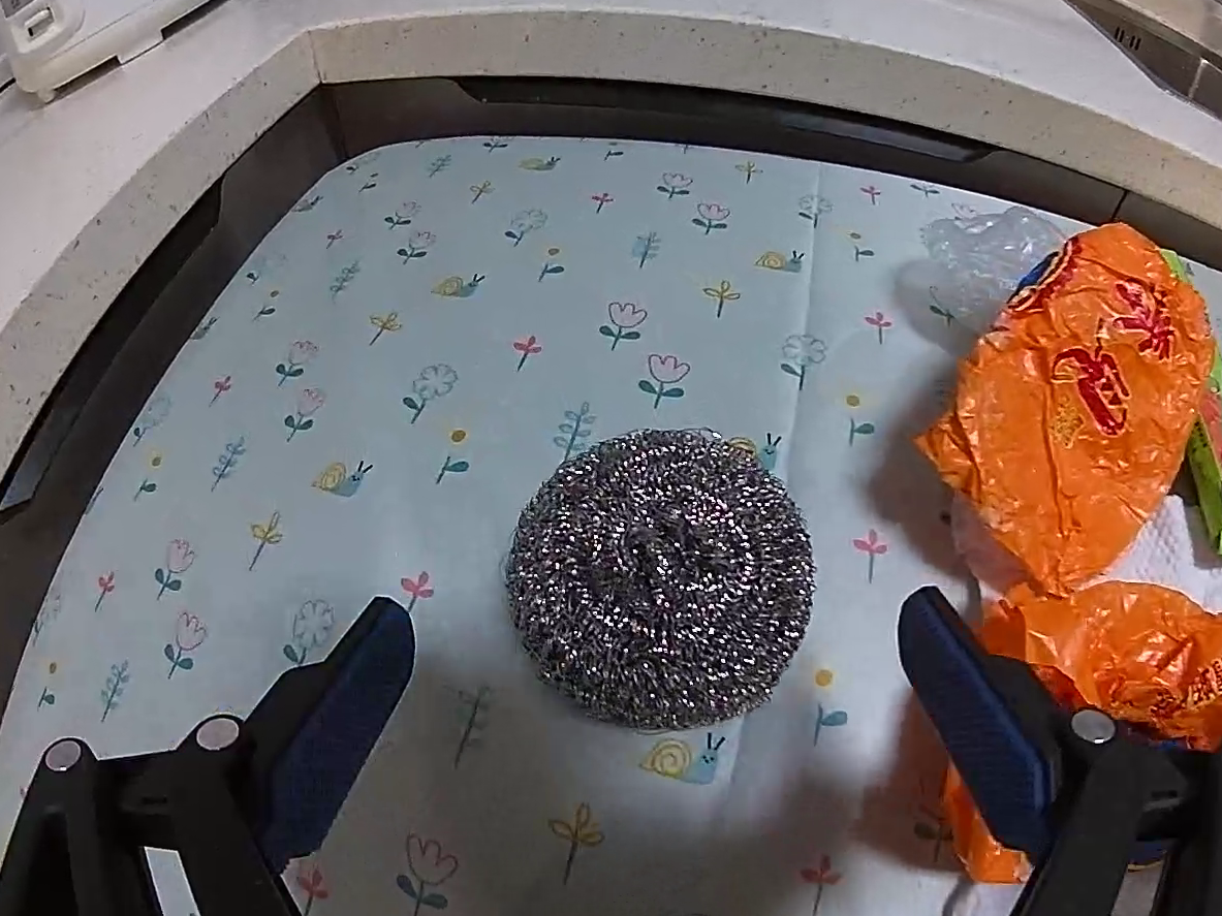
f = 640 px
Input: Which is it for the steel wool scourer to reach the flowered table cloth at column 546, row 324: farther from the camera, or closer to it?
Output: Farther
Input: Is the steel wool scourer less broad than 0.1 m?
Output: Yes
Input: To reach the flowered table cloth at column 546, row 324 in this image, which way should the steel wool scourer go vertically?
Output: Up
